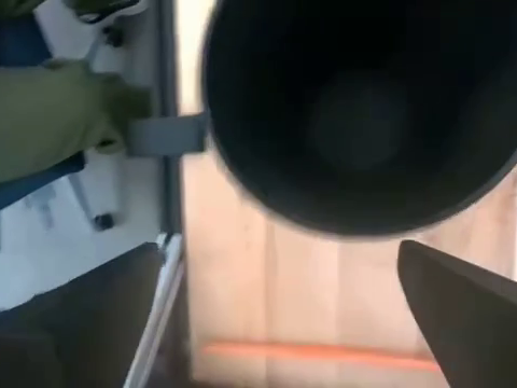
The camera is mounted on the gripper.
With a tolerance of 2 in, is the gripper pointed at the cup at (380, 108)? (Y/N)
N
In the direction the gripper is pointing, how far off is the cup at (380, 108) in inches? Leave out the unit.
4.2
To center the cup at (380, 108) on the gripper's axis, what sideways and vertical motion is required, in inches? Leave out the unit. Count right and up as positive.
(2.5, 1.3)
